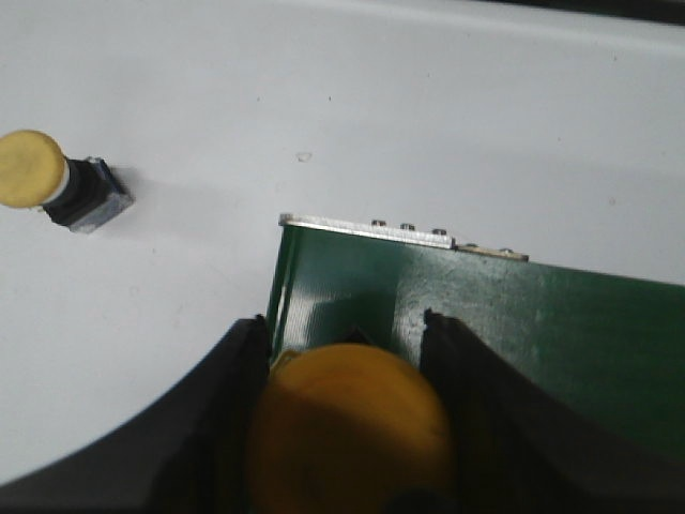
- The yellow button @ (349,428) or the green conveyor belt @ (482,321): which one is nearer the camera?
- It looks like the yellow button is nearer.
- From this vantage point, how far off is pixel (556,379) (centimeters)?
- 22.4 centimeters, roughly.
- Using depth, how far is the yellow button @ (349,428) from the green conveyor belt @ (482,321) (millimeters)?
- ~147 millimeters
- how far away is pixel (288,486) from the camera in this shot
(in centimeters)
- Its depth is about 9.3 centimeters.
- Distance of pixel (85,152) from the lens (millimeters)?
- Approximately 316 millimeters.
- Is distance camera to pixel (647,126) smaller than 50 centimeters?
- Yes
